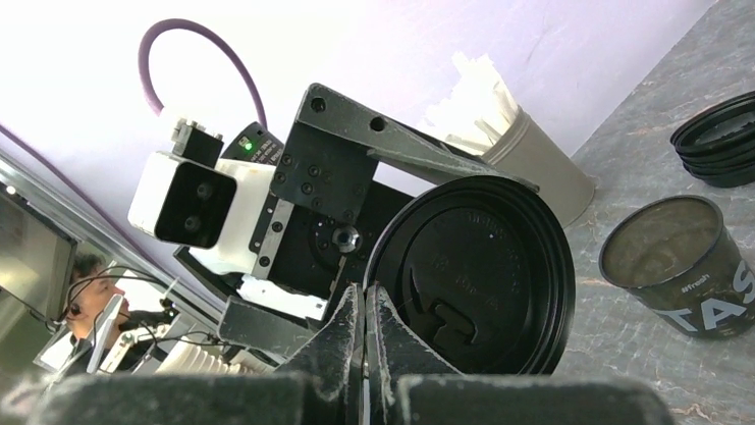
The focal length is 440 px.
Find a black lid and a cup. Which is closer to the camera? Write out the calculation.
Black lid: pixel (471, 267), depth: about 17.0 cm
Cup: pixel (669, 255), depth: about 34.4 cm
Comparison: 17.0 < 34.4
Answer: black lid
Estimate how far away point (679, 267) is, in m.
0.33
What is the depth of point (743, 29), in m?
0.58
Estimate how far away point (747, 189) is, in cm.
40.6
